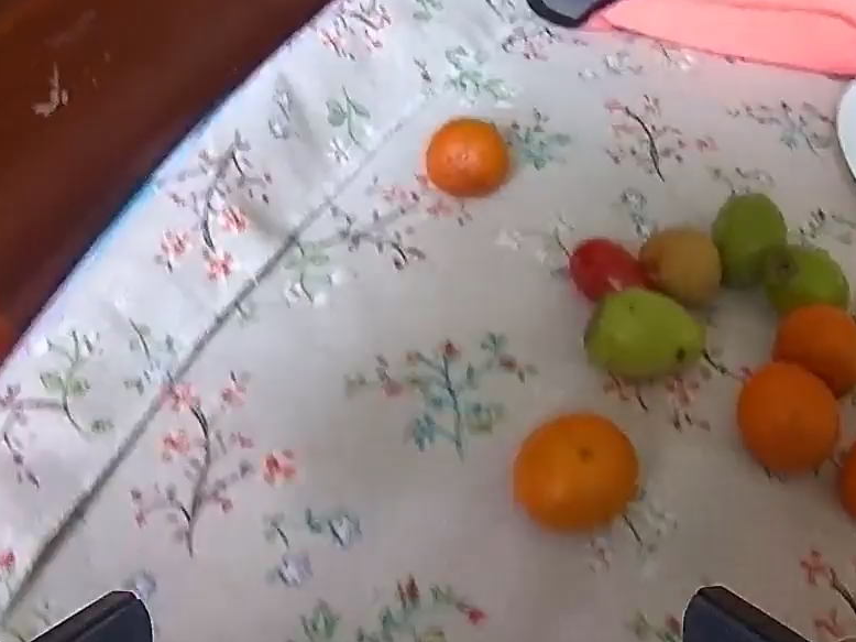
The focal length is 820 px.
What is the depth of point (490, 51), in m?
0.382
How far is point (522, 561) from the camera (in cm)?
22.2
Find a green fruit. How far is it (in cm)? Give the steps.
Pixel: (640, 337)
Endpoints: (644, 290), (644, 378)
Size in pixels = 378 - 290 = 88 px
Real size ≈ 2.7 cm
Distance = focal length * real size / size in pixels = 820 * 2.7 / 88 = 25.2 cm
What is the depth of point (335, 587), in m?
0.221
